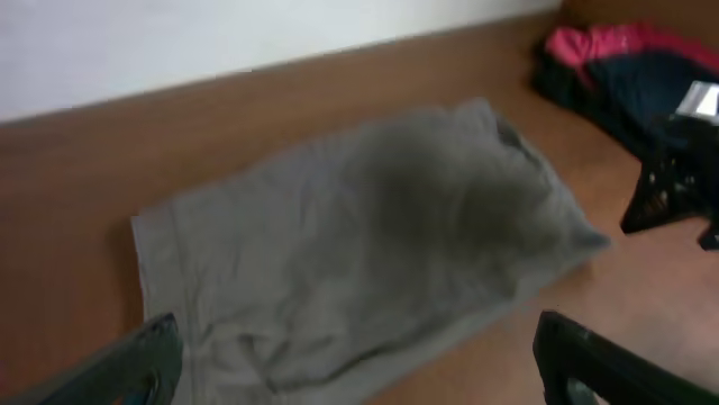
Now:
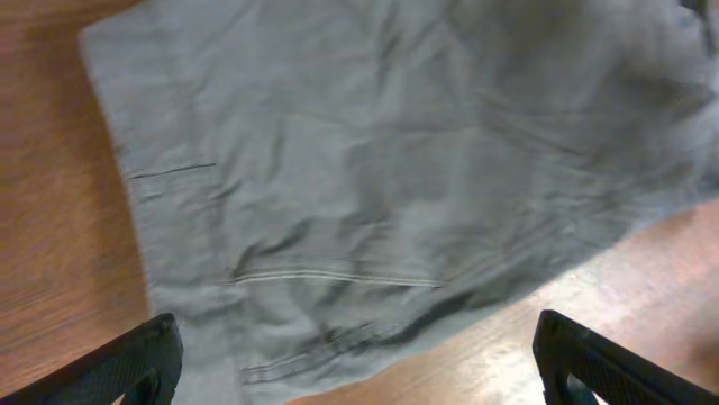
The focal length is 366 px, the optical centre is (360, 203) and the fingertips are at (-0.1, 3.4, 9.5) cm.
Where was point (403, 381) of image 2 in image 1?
out of view
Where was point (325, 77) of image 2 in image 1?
[265, 226]
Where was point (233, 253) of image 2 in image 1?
[202, 325]
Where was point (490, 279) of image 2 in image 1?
[403, 334]
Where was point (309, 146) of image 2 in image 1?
[255, 262]
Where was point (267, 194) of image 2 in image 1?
[226, 289]
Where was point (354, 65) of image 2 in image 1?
[284, 218]
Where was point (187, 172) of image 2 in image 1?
[177, 279]
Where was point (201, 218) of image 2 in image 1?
[183, 304]
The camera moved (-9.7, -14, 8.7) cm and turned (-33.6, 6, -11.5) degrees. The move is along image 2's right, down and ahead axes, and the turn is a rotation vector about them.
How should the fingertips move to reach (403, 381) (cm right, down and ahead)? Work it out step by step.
Same point in image 1: out of view, so can't triangulate
Depth by eye: about 27.0 cm
Right of the camera: about 3.2 cm
Down from the camera: about 13.3 cm
Offset = (right, down, depth) - fingertips = (3.2, 13.3, 27.0) - (-0.1, 3.4, 9.5) = (3.3, 9.9, 17.5) cm
Between the fingers? no
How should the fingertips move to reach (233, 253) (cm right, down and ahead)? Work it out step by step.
Same point in image 1: (202, 325)
Lens distortion: small
Corrected for the turn = (202, 325) rotated by (33.6, -6, 11.5) degrees = (152, 65)
Parallax in y = 65 - 253 = -188 px
Pixels from centre = 65 - 203 = -138 px
Depth = (focal length * move down - pixels from centre * move ahead) / parallax = (366 * (-14) - (-138) * 8.7) / (-188) = (-5124 - (-1200.6)) / (-188) = -3923.4 / (-188) = 20.9 cm
Right of the camera = (x - centre x) * depth / focal length = (233 - 360) * 20.9 / 366 = -7.3 cm
Down from the camera = (y - centre y) * depth / focal length = (253 - 203) * 20.9 / 366 = 2.9 cm
Offset = (right, down, depth) - fingertips = (-7.3, 2.9, 20.9) - (-0.1, 3.4, 9.5) = (-7.2, -0.5, 11.4) cm
Between the fingers? no
